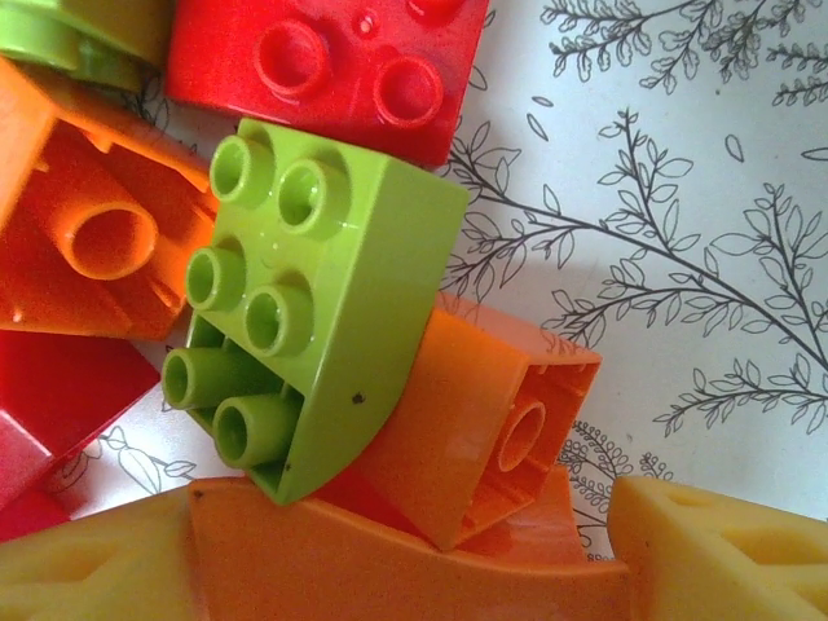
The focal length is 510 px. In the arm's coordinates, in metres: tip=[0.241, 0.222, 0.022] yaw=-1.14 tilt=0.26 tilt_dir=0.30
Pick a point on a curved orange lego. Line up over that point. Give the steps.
Curved orange lego: at (390, 558)
Spot straight below the gripper: (424, 502)
Offset right in the picture ~ -0.006 m
Offset up in the picture ~ 0.003 m
Picture right, in the arm's axes = (cos(yaw), sin(yaw)) = (cos(-1.14), sin(-1.14)) = (0.418, -0.909)
Picture up, in the arm's axes = (-sin(yaw), cos(yaw)) = (0.909, 0.418)
Move = offset right * picture right + offset up * picture up = -0.006 * (0.418, -0.909) + 0.003 * (0.909, 0.418) = (0.000, 0.007) m
New position = tip + move = (0.241, 0.222) + (0.000, 0.007) = (0.241, 0.229) m
Length of the move = sqrt(0.000**2 + 0.007**2) = 0.007 m
Lined up to begin with (within 0.02 m)? 0.007 < 0.02, so yes
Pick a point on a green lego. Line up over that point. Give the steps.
Green lego: at (325, 312)
Spot straight below the gripper: (424, 502)
Offset right in the picture ~ -0.013 m
Offset up in the picture ~ 0.040 m
Picture right, in the arm's axes = (cos(yaw), sin(yaw)) = (cos(-1.14), sin(-1.14)) = (0.418, -0.909)
Picture up, in the arm's axes = (-sin(yaw), cos(yaw)) = (0.909, 0.418)
Move = offset right * picture right + offset up * picture up = -0.013 * (0.418, -0.909) + 0.040 * (0.909, 0.418) = (0.031, 0.029) m
New position = tip + move = (0.241, 0.222) + (0.031, 0.029) = (0.272, 0.251) m
Length of the move = sqrt(0.031**2 + 0.029**2) = 0.042 m
Lined up to begin with (within 0.02 m)? 0.042 >= 0.02, so no
